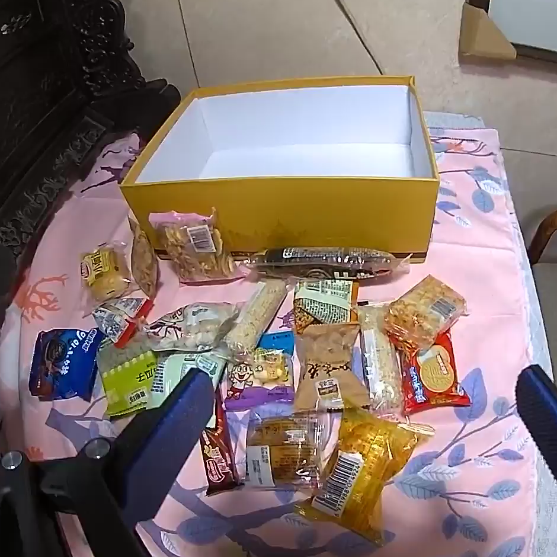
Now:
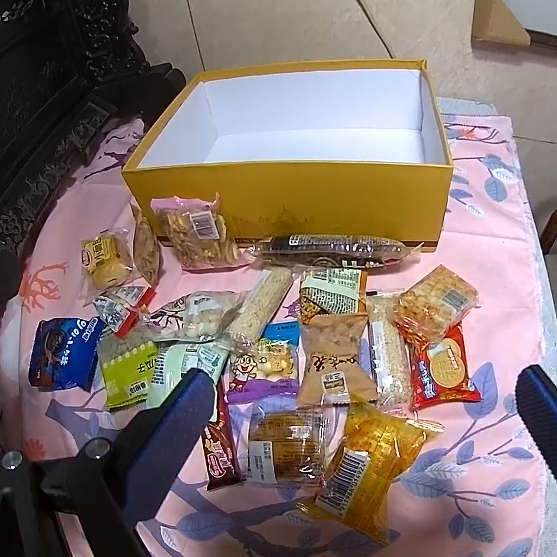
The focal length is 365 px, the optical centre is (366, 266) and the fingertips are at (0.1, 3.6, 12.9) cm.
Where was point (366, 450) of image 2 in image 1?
[360, 452]
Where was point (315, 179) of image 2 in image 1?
[307, 194]
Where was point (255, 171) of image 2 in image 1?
[249, 186]
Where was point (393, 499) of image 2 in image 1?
[387, 501]
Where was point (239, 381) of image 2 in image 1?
[236, 389]
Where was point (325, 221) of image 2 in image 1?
[318, 234]
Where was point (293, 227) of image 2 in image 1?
[287, 240]
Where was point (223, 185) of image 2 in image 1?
[218, 200]
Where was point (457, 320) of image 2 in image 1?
[446, 328]
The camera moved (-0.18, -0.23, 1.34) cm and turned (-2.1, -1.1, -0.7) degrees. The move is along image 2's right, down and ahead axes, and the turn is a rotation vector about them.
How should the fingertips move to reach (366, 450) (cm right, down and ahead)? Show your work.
In image 1: (360, 452)
Lens distortion: too large to triangulate
Depth ≈ 23.3 cm
Right of the camera ≈ 0.0 cm
Down from the camera ≈ 12.8 cm
Offset = (right, down, depth) - fingertips = (0.0, 12.8, 23.3) - (0.1, 3.6, 12.9) = (-0.1, 9.2, 10.4) cm
Would closing now pinch that exact spot? no
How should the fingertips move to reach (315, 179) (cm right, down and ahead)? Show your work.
In image 1: (307, 194)
Lens distortion: small
With the camera's turn undone = (307, 194) rotated by (2.1, 1.1, 0.7) degrees = (315, 180)
Shift in y = 180 - 179 = 1 px, too small to triangulate
Depth ≈ 30.5 cm
Right of the camera ≈ -4.3 cm
Down from the camera ≈ -7.5 cm
Offset = (right, down, depth) - fingertips = (-4.3, -7.5, 30.5) - (0.1, 3.6, 12.9) = (-4.4, -11.1, 17.6) cm
Would closing now pinch that exact spot? no
